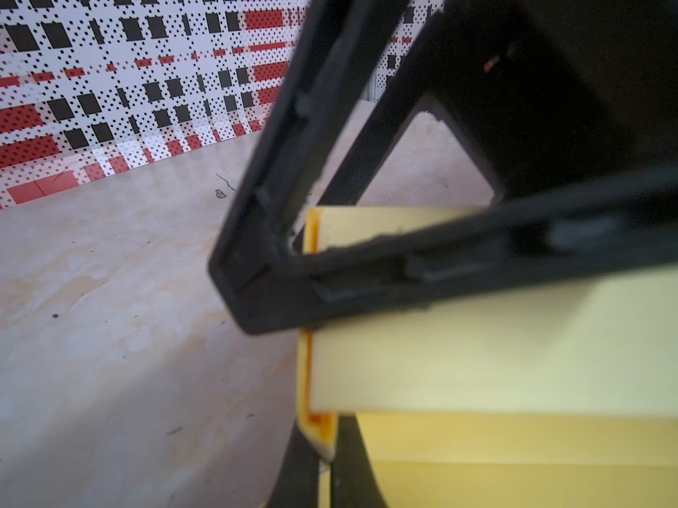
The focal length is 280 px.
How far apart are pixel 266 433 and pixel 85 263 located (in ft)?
0.671

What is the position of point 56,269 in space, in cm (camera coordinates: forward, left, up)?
(21.3, 22.3, -1.1)

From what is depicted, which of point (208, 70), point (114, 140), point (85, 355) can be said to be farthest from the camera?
point (208, 70)

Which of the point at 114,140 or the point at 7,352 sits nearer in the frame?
the point at 7,352

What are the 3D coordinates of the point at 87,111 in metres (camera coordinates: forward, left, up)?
(0.351, 0.328, 0.174)

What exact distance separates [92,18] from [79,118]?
0.362 feet

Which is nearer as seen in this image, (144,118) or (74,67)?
(74,67)

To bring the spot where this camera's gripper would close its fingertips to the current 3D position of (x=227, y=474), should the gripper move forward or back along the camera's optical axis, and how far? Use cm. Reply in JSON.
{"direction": "forward", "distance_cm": 2.1}

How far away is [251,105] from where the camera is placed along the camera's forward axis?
0.494 metres

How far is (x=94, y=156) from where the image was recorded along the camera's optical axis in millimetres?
374

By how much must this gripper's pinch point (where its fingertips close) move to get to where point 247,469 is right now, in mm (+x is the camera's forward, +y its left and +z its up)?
(22, 33, -35)

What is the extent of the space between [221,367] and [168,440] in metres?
0.037

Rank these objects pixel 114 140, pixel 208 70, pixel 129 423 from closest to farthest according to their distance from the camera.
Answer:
pixel 129 423 → pixel 114 140 → pixel 208 70

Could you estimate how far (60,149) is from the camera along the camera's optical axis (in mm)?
348

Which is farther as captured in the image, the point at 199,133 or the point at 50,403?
the point at 199,133

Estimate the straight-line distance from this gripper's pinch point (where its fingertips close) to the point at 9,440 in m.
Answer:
0.154

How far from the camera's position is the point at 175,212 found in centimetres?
27.2

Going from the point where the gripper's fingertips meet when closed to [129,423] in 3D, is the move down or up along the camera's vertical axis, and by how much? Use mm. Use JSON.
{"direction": "down", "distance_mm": 26}

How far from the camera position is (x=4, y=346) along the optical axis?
0.162 metres

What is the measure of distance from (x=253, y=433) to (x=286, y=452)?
0.069m

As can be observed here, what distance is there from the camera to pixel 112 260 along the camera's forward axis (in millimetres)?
219

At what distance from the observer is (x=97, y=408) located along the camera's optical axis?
136 mm

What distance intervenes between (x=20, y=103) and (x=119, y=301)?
1.028ft

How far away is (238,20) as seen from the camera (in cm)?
42.9

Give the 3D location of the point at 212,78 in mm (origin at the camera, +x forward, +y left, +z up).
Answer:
(438, 201, 260)

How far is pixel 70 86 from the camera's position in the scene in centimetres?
33.0

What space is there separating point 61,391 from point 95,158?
35.7 cm
